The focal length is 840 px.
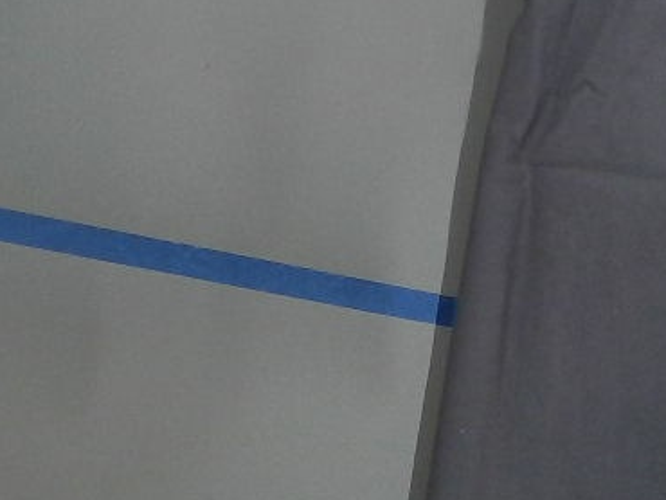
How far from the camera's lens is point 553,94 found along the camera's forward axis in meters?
0.284

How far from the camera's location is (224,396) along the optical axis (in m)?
0.263

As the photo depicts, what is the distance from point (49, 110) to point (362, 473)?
152mm

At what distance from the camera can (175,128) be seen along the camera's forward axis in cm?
28.0

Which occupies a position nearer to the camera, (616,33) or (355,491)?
(355,491)

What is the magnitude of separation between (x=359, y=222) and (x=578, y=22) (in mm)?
108

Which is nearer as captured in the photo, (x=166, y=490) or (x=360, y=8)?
(x=166, y=490)

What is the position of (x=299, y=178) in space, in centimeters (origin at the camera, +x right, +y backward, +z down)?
(-1.1, -27.8, -2.3)

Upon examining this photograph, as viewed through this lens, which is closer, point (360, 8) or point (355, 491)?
point (355, 491)

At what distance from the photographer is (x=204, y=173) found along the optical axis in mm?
277

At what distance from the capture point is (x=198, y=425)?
262mm

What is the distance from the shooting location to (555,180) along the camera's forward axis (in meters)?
0.277

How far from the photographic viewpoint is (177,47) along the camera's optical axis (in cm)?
28.5

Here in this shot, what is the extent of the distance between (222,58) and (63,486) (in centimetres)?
14.2

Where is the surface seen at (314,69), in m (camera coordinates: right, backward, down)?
(-0.006, -0.286, -0.062)

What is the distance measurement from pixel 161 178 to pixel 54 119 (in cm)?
3.9

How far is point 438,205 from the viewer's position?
0.278 metres

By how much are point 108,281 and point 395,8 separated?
0.436 ft

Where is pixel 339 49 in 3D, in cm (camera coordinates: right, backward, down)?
(0.2, -28.8, -6.9)

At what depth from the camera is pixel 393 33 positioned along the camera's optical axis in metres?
0.290
